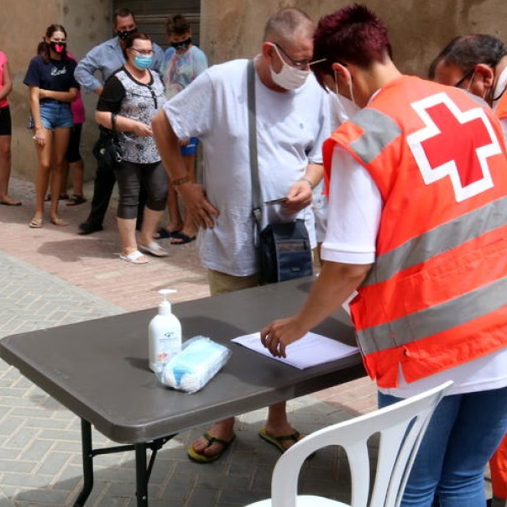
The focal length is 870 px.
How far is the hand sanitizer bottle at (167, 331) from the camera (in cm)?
254.3
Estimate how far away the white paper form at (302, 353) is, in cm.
273.8
